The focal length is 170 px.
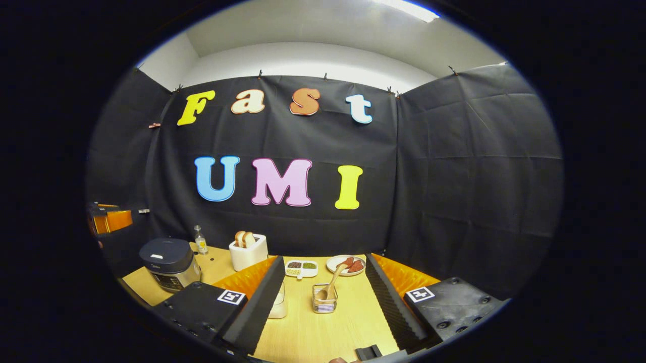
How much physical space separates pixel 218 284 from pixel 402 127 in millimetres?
1389

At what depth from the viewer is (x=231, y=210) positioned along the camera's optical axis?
33.43 inches

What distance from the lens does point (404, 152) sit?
108.7cm

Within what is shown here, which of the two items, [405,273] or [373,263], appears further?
[373,263]

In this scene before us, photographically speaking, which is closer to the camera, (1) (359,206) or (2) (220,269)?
(2) (220,269)

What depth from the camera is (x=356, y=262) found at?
723 millimetres

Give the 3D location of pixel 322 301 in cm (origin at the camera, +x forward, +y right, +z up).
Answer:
(37.2, -0.6, -40.0)

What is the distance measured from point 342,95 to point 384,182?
792mm

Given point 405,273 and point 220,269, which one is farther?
point 220,269

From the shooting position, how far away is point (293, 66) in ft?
3.222

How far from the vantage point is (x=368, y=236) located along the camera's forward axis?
105.0 cm

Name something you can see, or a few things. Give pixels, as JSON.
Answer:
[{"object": "rice cooker", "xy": [169, 263]}]

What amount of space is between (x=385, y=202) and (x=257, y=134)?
992 mm

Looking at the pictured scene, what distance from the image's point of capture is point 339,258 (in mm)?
796

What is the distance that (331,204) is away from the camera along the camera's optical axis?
3.249 feet

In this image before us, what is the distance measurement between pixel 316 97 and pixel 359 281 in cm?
126.4

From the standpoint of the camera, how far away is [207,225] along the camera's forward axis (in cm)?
80.5

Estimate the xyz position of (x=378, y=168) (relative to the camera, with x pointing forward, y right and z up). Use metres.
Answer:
(1.074, 0.376, 0.136)
